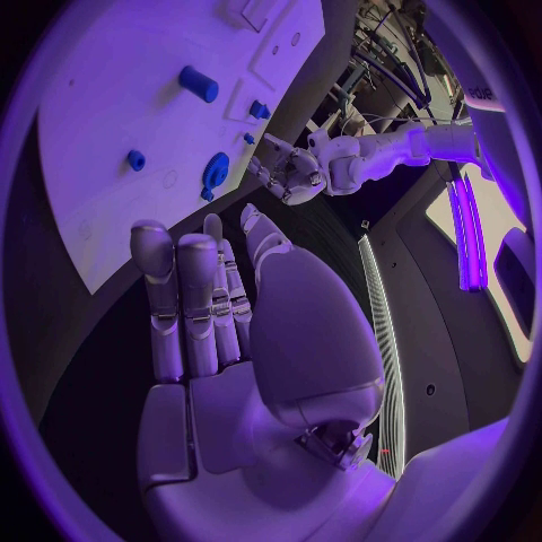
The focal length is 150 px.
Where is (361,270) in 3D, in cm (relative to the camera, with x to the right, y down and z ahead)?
(157.1, -0.4, 222.4)

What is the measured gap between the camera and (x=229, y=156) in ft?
0.872

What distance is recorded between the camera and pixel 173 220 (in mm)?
232

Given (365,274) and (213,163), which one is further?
(365,274)

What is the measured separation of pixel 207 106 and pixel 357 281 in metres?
2.220

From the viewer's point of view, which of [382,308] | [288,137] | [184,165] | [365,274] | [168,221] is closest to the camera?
[184,165]

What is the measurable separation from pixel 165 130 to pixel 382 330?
2.223 meters

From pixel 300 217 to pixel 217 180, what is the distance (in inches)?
58.23

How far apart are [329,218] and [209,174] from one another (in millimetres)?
2282

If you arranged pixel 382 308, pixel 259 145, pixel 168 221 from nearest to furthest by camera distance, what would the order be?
pixel 168 221, pixel 259 145, pixel 382 308

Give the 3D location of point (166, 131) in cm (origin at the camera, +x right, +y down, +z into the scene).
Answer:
(-10.7, -11.9, 11.5)

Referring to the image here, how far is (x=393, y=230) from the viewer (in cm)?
202.3

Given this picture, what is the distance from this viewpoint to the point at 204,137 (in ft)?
0.569

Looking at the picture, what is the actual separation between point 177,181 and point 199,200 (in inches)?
3.51

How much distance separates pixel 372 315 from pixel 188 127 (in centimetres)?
231.5

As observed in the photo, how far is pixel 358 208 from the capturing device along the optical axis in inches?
99.54

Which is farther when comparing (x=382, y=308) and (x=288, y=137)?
(x=382, y=308)

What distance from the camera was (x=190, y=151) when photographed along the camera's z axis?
0.551 feet

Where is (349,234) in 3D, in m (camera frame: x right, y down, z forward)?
(1.566, -0.553, 2.599)

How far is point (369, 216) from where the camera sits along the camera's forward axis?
2.511 m

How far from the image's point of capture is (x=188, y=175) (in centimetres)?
19.7

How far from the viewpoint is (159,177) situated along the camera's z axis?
5.86 inches

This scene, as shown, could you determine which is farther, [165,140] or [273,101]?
[273,101]
